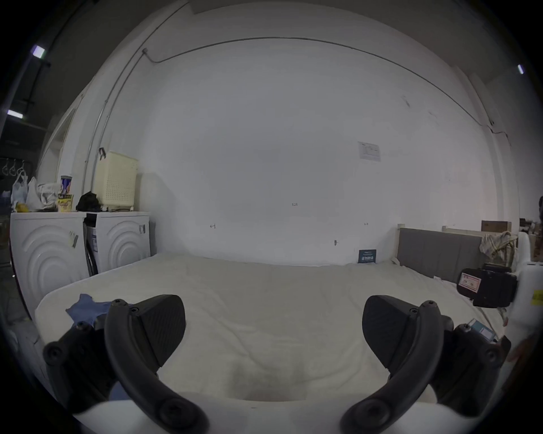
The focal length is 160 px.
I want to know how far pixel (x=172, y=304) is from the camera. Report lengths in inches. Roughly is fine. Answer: roughly 3 in
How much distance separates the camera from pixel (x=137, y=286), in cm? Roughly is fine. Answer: roughly 52 cm
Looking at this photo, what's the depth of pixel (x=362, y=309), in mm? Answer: roughly 514 mm
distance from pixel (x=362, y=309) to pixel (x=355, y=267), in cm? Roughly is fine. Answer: roughly 60 cm
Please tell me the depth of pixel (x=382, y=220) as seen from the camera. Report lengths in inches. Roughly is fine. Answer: roughly 46 in
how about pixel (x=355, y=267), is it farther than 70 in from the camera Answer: no
